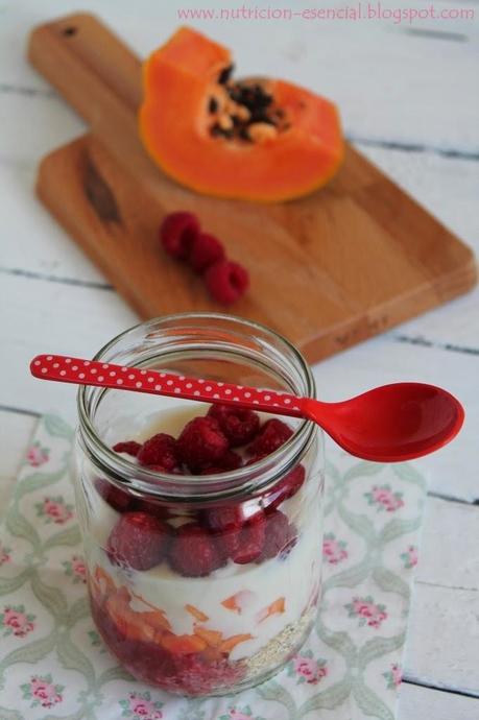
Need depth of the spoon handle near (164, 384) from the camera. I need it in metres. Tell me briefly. Maybe 0.593 meters.
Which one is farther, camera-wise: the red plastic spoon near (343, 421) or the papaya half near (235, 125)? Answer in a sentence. The more distant is the papaya half.
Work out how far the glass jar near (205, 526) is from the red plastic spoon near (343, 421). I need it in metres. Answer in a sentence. They're about 0.065 meters apart.
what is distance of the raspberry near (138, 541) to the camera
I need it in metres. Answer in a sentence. It's about 0.586 meters away.
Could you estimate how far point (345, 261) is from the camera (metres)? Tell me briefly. About 0.820 meters from the camera.
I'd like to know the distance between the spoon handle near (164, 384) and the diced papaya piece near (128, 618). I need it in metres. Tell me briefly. Roughly 0.089 meters in a straight line.
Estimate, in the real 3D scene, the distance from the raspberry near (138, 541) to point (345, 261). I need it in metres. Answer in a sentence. The distance is about 0.272 meters.
